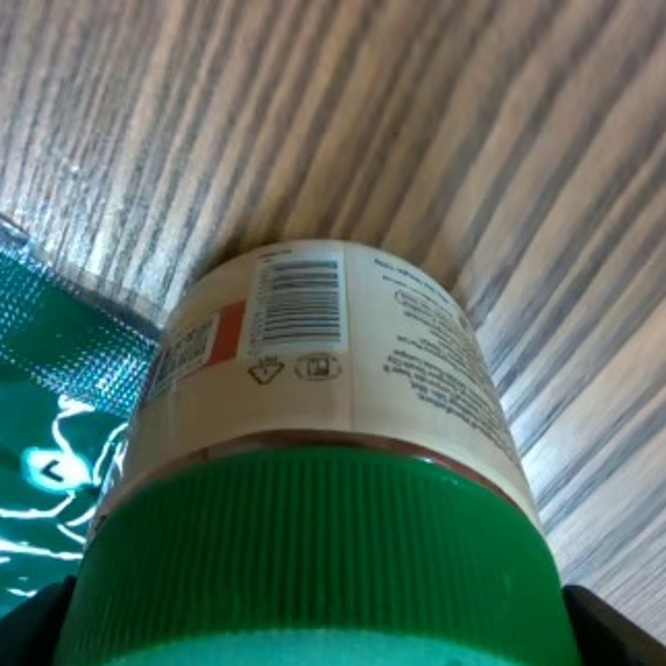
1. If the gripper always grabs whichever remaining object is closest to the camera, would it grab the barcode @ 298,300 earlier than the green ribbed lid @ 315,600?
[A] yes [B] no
B
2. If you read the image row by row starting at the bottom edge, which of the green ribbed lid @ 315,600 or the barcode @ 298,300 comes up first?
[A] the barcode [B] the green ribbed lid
B
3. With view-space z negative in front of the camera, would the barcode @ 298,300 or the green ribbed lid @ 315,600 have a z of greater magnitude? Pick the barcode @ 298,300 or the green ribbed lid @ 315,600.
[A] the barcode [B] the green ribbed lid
A
